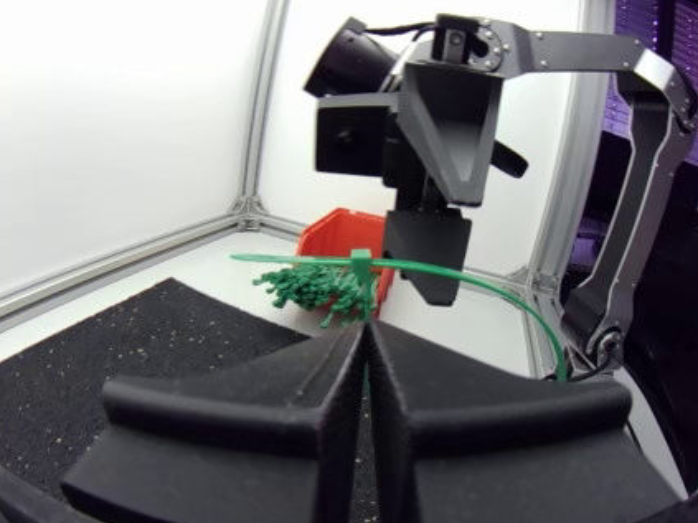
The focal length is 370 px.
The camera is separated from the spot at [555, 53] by 27.8 centimetres.
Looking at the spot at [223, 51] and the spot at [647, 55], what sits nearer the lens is the spot at [647, 55].
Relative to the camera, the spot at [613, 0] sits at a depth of 48.2 centimetres.
